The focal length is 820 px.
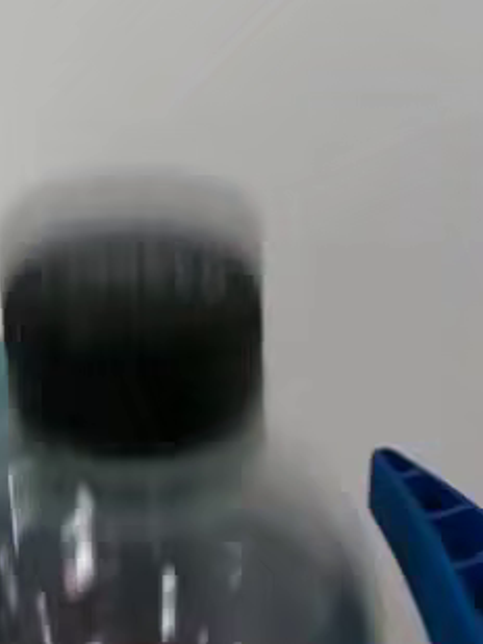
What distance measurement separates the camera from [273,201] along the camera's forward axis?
1.021 ft

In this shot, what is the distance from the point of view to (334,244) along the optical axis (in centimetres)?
30.1

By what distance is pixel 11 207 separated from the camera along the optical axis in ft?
1.414

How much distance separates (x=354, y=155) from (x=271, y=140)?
0.117ft

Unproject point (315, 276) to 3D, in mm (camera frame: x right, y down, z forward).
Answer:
(27, -18, 312)

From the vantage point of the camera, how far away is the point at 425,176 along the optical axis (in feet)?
0.877

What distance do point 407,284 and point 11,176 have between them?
23.1 cm

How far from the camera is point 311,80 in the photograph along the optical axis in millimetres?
281

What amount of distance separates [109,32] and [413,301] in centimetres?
16.8

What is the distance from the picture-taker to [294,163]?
298 mm

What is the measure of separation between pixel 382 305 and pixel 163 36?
134 mm

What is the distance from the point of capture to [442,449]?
30.4cm

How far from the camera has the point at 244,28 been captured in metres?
0.290

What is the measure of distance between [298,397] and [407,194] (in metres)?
0.102

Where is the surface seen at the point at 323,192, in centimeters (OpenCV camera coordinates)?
(2.9, -4.6, 29.5)

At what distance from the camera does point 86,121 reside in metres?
0.366

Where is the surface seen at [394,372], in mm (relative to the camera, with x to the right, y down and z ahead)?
(54, 17, 305)
